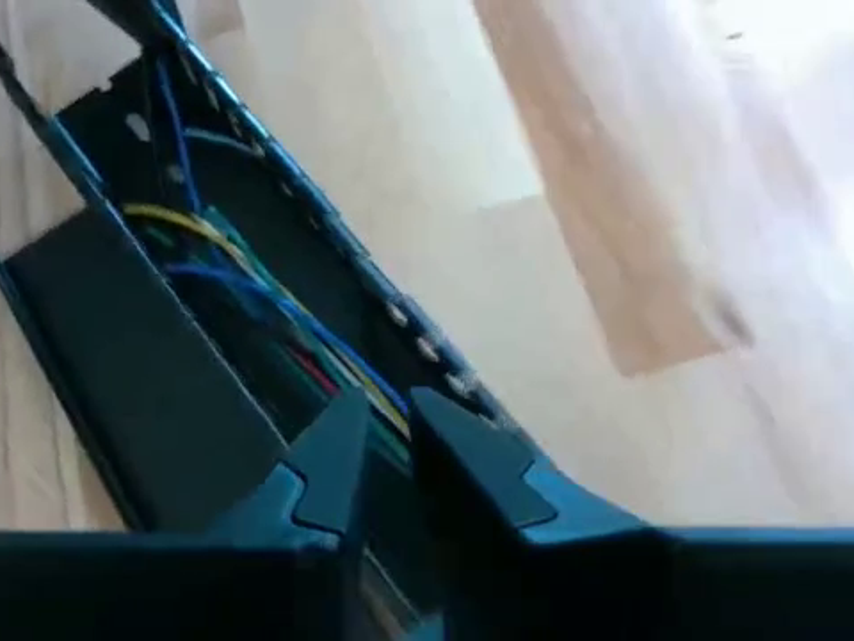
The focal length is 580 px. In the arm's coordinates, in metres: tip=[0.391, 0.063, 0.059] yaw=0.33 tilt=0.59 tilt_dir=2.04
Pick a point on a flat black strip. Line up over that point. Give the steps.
Flat black strip: pixel (139, 376)
Spot straight below the gripper: (404, 434)
Offset right in the picture ≈ -0.092 m
Offset up in the picture ≈ 0.019 m
Picture right, in the arm's axes = (cos(yaw), sin(yaw)) = (cos(0.33), sin(0.33)) = (0.946, 0.324)
Picture up, in the arm's axes = (-sin(yaw), cos(yaw)) = (-0.324, 0.946)
Move = offset right × picture right + offset up × picture up = -0.092 × (0.946, 0.324) + 0.019 × (-0.324, 0.946) = (-0.093, -0.012) m
Target = tip + move = (0.391, 0.063) + (-0.093, -0.012) = (0.298, 0.051) m
Length of the move = √((-0.093)² + (-0.012)²) = 0.094 m
Lined up before moving (within 0.02 m)? 0.094 ≥ 0.02, so no
